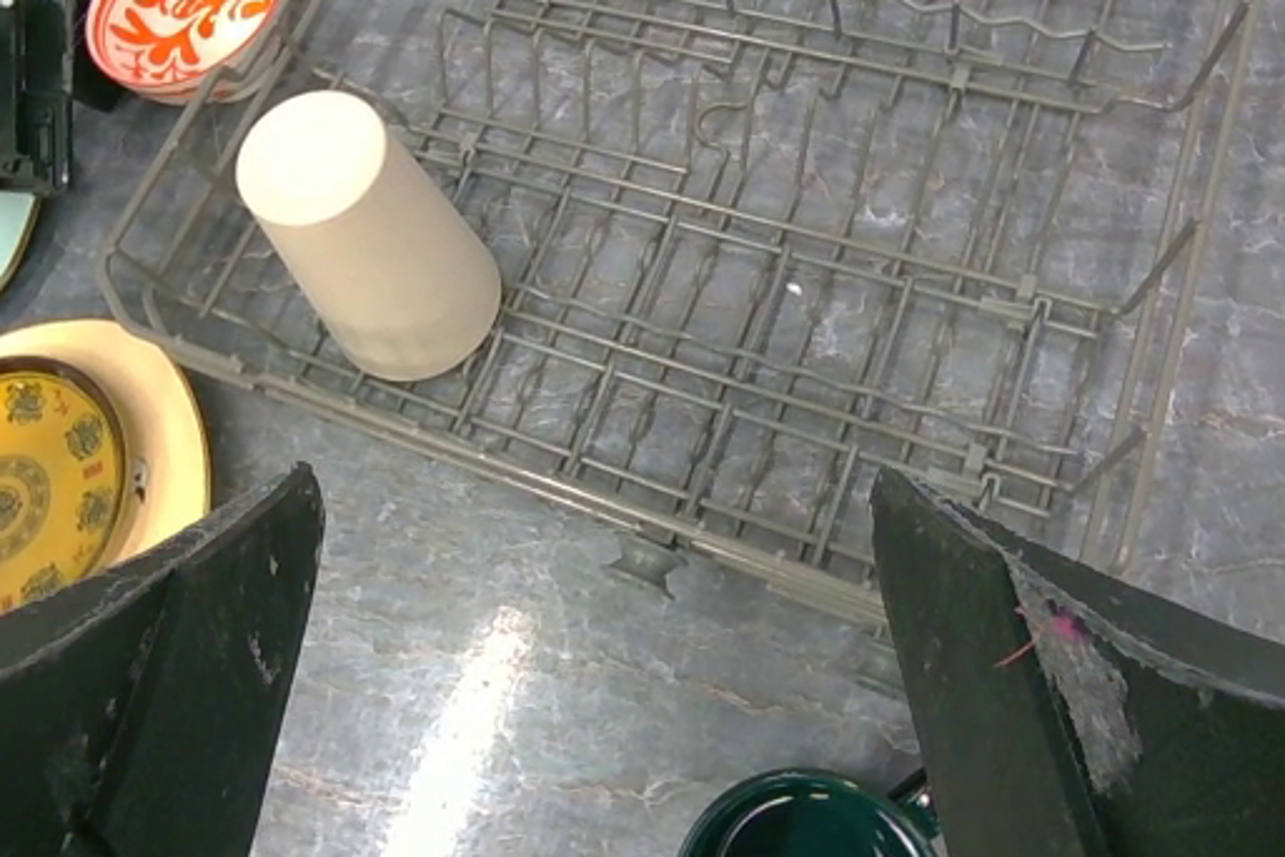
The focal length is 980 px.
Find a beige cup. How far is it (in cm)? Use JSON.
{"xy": [379, 251], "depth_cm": 38.5}
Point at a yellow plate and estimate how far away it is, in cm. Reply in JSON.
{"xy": [146, 389], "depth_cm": 48.1}
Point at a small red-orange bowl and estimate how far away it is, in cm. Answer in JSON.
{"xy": [186, 8], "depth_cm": 57.6}
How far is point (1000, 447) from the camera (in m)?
0.420
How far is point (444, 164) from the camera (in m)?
0.526
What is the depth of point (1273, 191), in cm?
44.8
